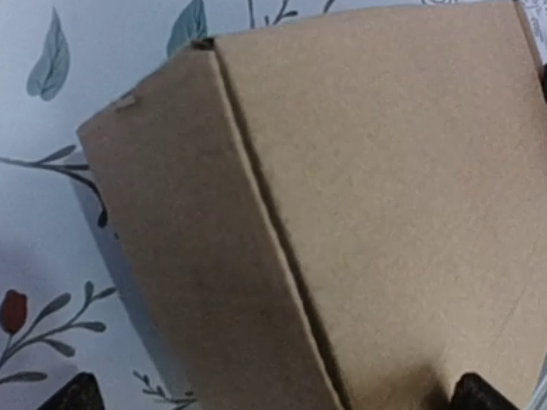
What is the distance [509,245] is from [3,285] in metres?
0.143

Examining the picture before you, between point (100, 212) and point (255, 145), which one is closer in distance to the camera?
point (255, 145)

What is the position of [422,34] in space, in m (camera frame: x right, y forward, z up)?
(0.037, 0.110, 0.042)

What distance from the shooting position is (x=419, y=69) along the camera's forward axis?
4.19 inches

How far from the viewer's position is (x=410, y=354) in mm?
90

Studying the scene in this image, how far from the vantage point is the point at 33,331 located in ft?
0.369

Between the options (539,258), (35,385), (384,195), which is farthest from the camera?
(539,258)

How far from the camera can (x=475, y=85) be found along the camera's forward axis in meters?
0.131

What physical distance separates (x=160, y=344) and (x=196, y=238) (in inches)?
2.40

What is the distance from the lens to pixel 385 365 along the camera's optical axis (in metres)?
0.084

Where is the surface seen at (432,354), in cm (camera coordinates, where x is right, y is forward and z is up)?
(3.3, 9.6, -3.2)

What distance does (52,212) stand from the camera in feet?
0.386

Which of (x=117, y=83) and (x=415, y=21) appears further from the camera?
(x=117, y=83)

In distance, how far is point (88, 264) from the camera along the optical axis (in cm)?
12.3

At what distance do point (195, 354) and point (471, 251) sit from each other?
7.2 cm

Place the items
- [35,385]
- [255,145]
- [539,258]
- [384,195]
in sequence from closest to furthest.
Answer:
[255,145], [384,195], [35,385], [539,258]

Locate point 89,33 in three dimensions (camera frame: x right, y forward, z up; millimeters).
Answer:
(-53, 124, 48)

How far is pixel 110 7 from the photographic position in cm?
12.8

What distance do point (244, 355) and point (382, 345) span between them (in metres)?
0.027

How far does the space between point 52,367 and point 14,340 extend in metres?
0.013

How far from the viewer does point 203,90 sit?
70mm

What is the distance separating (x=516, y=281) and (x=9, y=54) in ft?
0.531

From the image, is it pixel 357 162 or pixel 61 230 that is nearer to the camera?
pixel 357 162
